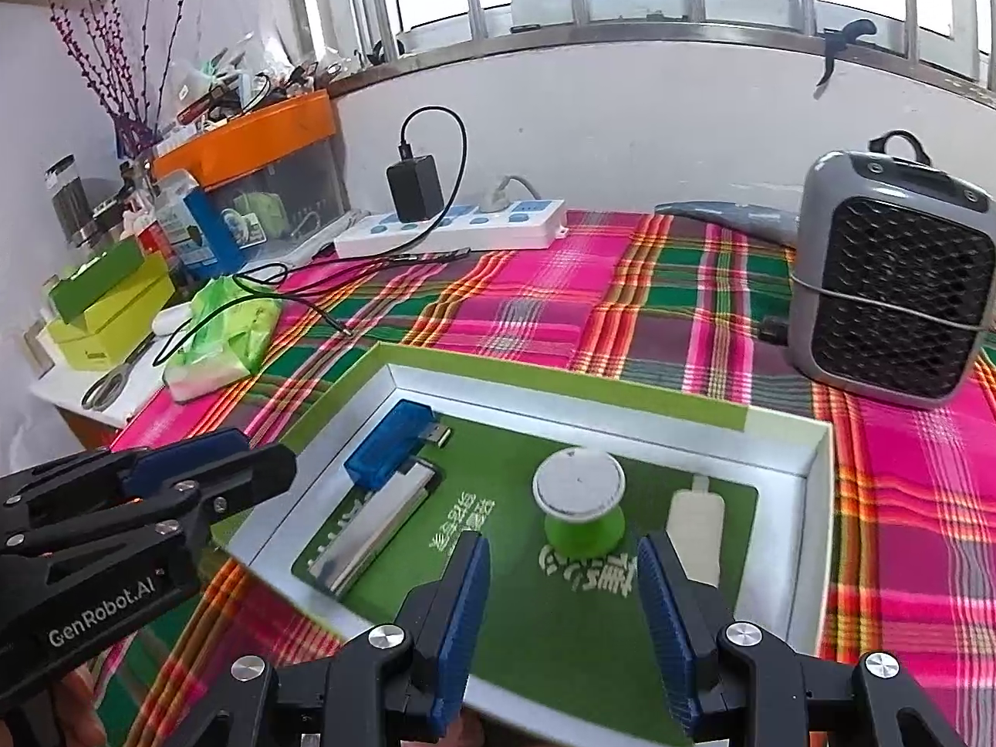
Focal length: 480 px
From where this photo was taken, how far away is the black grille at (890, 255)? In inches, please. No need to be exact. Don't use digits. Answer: seven inches
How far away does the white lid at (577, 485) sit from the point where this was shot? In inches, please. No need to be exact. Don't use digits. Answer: seven inches
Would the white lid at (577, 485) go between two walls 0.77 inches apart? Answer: nope
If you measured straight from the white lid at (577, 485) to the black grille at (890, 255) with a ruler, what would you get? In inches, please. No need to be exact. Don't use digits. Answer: seven inches
